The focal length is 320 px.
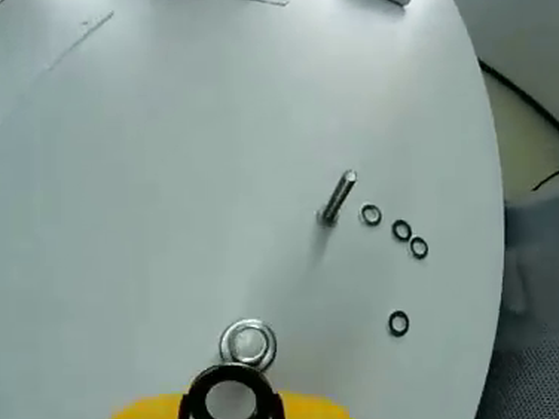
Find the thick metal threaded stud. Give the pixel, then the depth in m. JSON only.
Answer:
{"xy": [246, 340], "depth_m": 0.193}

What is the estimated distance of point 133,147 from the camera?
0.845 feet

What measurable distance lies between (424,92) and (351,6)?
0.701ft

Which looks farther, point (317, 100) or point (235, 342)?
point (317, 100)

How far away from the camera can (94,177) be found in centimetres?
24.0

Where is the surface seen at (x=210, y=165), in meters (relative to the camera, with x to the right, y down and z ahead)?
(-0.057, -0.037, 0.256)

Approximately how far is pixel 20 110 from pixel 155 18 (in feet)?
0.739

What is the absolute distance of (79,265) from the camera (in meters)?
0.204

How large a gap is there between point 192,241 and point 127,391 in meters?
0.121

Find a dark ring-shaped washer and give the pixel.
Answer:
[229,403]

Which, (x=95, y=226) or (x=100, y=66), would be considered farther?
(x=100, y=66)

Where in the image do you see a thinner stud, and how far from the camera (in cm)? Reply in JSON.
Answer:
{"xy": [335, 196], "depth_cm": 21.3}

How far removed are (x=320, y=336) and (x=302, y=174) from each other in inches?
5.12

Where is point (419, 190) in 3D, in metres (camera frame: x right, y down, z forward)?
(0.132, -0.021, 0.274)

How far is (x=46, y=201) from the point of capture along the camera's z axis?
0.735 ft

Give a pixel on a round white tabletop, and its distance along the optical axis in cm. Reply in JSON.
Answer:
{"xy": [101, 190], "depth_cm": 23.5}

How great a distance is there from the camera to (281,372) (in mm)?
192

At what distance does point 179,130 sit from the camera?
0.270 metres

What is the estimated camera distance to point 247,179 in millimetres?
254

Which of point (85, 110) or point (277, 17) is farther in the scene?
point (277, 17)

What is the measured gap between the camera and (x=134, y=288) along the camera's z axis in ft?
0.666
